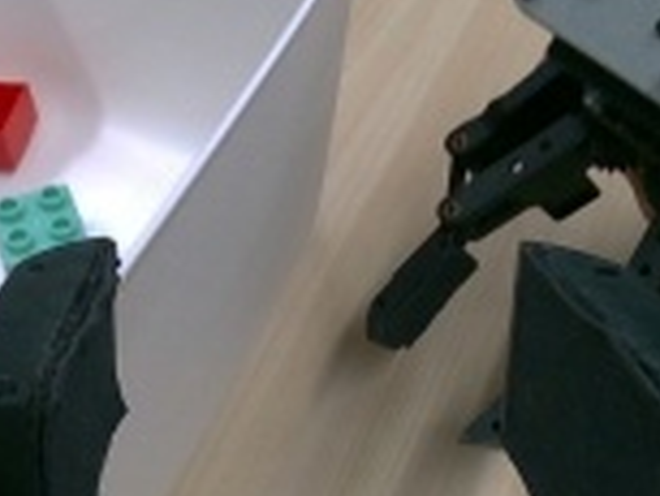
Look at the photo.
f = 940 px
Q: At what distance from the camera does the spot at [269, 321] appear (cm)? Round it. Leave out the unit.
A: 35
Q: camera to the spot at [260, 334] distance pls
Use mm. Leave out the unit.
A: 342
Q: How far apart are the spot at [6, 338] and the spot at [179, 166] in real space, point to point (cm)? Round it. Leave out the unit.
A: 31
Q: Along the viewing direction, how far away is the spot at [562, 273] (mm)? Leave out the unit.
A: 96
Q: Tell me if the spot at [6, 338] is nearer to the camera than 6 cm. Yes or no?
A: no
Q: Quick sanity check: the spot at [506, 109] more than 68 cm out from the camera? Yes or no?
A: no
